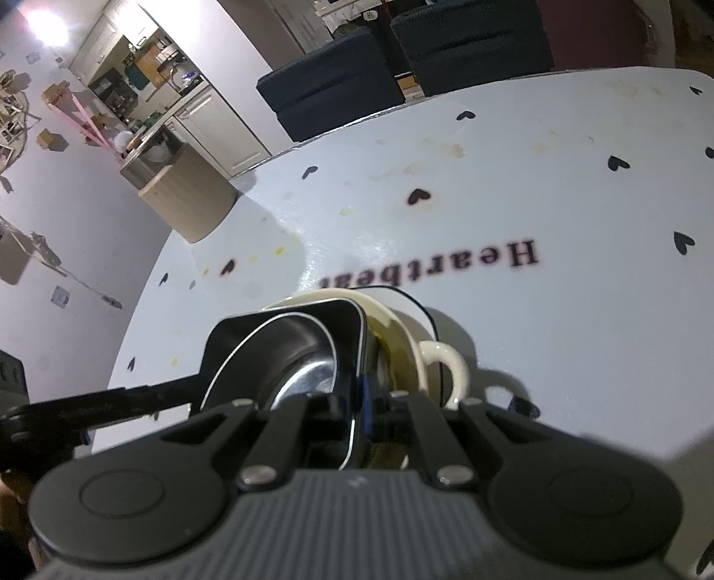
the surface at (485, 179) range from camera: 33.1cm
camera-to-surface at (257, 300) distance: 40.7cm
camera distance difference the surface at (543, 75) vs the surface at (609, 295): 16.8cm
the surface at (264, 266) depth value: 43.7cm
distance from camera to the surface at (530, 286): 25.2cm
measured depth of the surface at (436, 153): 39.0cm
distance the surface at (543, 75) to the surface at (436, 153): 26.3cm
